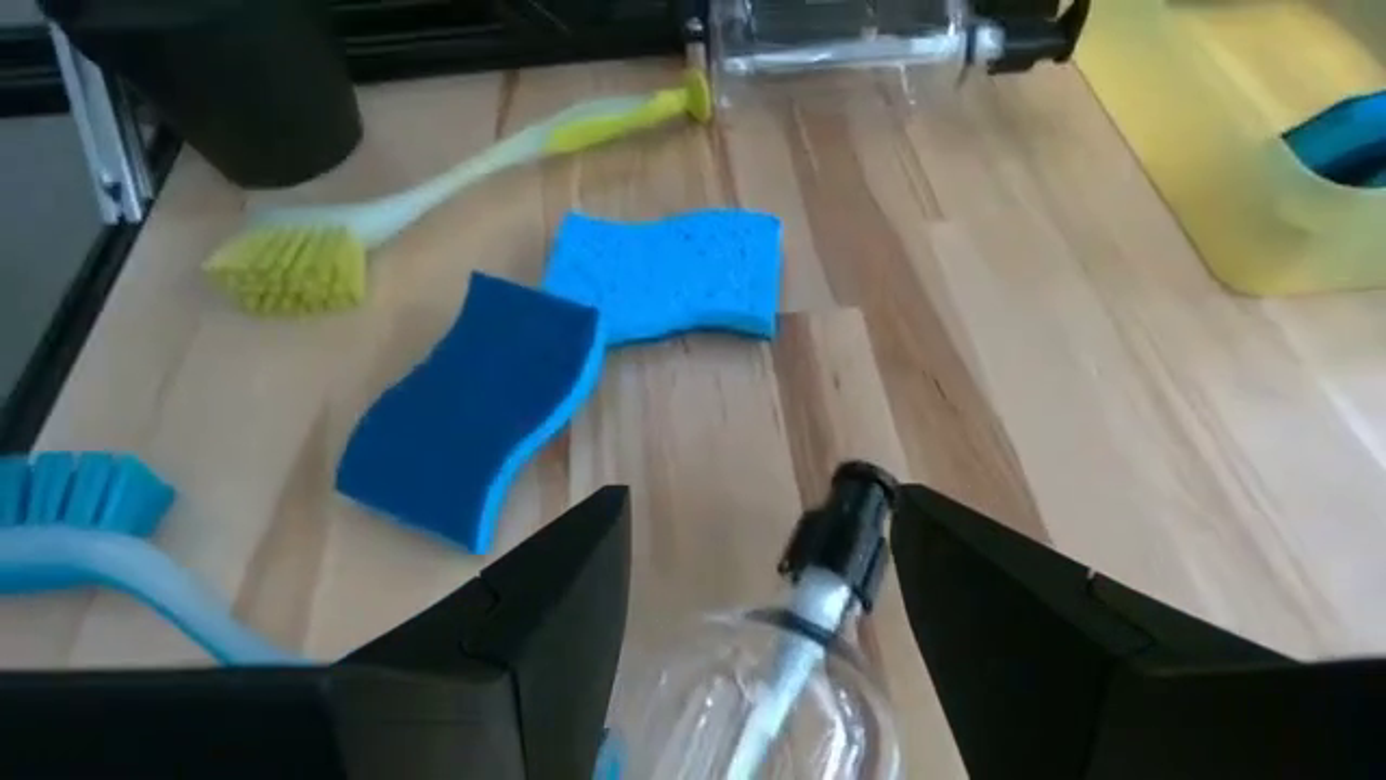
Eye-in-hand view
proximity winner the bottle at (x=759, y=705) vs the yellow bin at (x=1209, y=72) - the bottle
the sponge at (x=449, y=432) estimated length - 105 millimetres
